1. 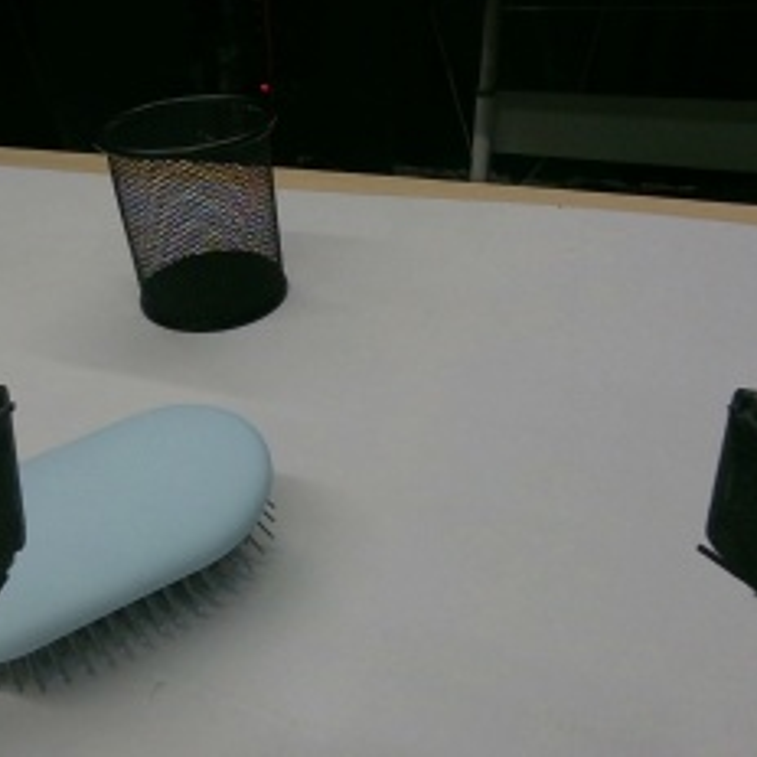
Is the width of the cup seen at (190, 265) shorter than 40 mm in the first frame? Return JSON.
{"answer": false}

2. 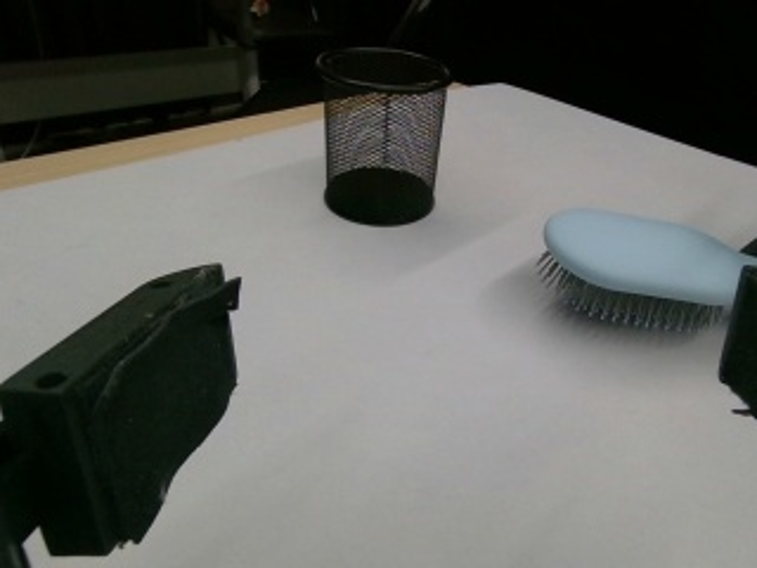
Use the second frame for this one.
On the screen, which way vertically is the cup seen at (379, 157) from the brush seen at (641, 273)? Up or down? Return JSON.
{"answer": "up"}

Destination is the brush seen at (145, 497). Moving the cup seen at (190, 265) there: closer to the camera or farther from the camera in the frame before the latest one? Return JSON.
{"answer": "closer"}

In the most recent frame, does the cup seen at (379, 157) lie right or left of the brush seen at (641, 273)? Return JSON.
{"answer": "left"}

